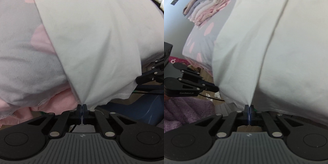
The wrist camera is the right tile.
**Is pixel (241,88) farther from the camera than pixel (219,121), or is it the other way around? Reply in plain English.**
That's pixel (241,88).

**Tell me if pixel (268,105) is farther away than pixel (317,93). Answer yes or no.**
yes

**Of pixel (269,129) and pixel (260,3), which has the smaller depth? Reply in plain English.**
Going with pixel (269,129).

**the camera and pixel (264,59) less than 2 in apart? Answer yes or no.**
no

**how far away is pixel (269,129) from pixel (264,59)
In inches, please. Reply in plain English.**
3.5 in or so.

